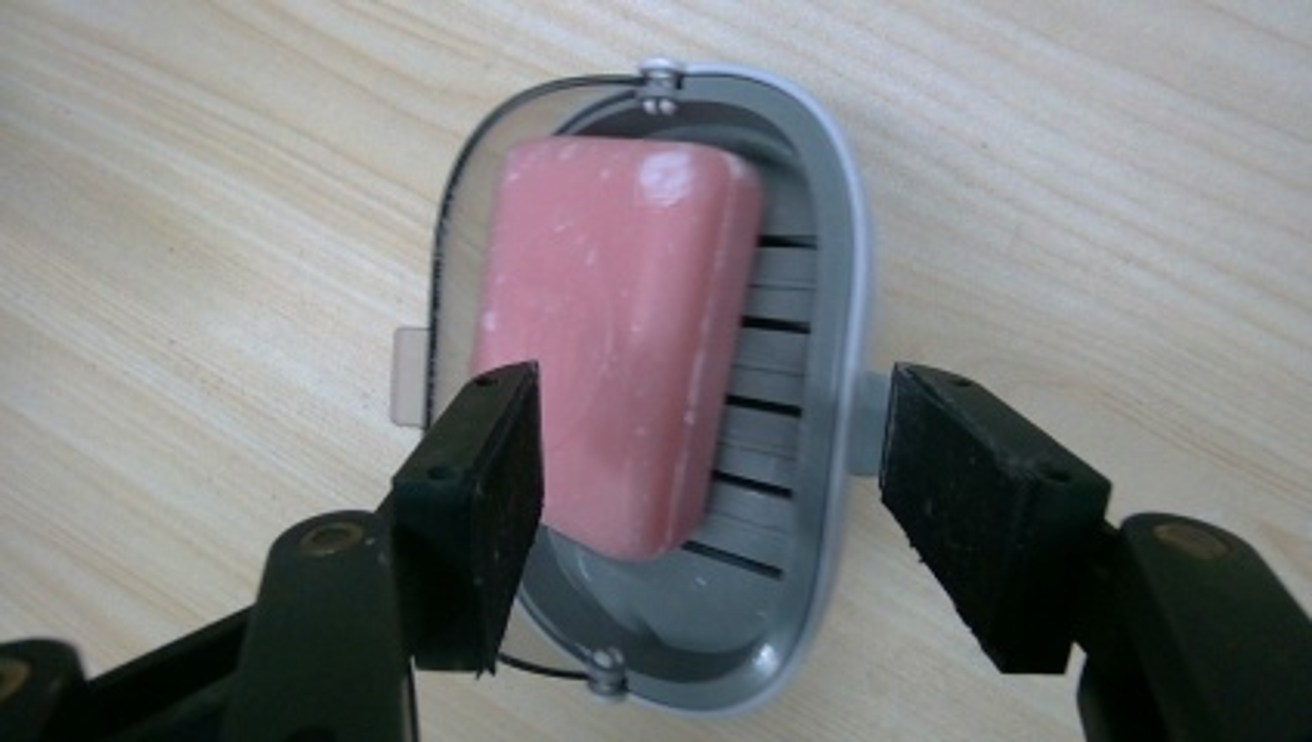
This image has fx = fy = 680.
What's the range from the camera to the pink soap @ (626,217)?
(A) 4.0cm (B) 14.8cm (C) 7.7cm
(B)
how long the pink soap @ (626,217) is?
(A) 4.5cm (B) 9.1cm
(B)
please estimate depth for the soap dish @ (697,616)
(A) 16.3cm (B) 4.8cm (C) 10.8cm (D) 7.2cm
(A)
